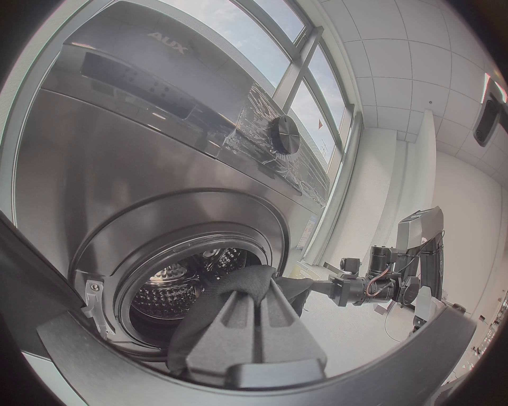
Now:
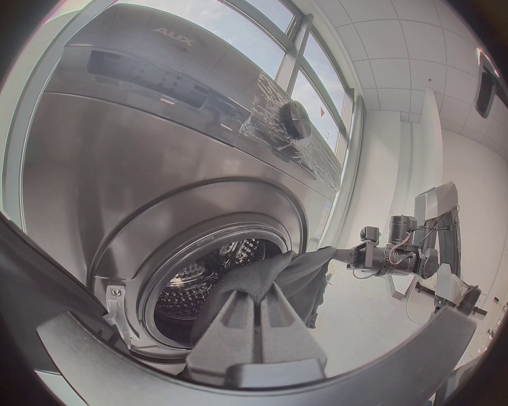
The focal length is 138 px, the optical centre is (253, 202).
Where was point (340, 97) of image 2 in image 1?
[340, 111]
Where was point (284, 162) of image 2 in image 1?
[268, 177]
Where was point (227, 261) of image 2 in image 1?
[210, 264]
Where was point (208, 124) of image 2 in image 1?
[194, 136]
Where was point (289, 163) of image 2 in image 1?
[274, 178]
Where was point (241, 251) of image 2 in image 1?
[224, 255]
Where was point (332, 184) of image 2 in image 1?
[318, 199]
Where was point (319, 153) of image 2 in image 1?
[306, 168]
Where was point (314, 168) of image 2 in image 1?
[299, 183]
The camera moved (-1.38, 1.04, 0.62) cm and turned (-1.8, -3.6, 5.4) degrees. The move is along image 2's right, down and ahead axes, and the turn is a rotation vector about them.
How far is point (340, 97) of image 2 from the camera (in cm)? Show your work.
In image 1: (340, 111)
Lens distortion: too large to triangulate
Depth ≈ 164.0 cm
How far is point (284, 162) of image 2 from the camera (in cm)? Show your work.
In image 1: (268, 177)
Lens distortion: small
Corrected for the turn = (268, 177) rotated by (1.8, 3.6, -5.4) degrees = (274, 171)
Disparity in x = 274 − 284 = -10 px
Pixels from centre = 274 − 253 = 21 px
Depth = (focal length × move right − pixels from centre × move ahead) ÷ disparity = (138 × (-1.38) − 21 × 0.62) ÷ (-10) = (-190.44 − 13.02) ÷ (-10) = -203.46 ÷ (-10) = 20.3 cm
